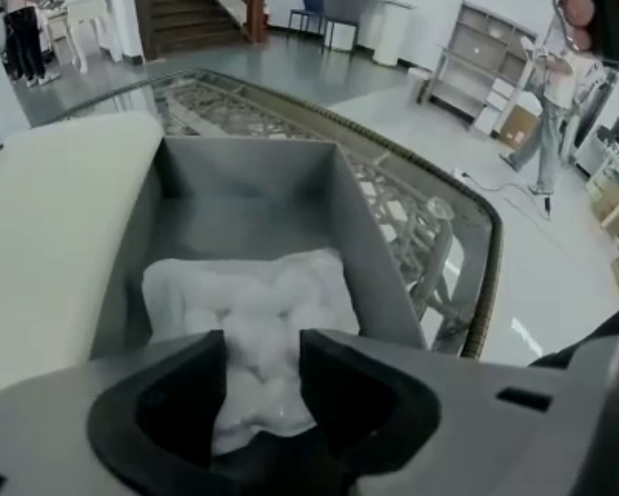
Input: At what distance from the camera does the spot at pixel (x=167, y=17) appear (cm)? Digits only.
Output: 145
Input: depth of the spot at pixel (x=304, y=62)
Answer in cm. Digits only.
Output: 178
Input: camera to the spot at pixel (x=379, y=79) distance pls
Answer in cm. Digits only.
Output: 183
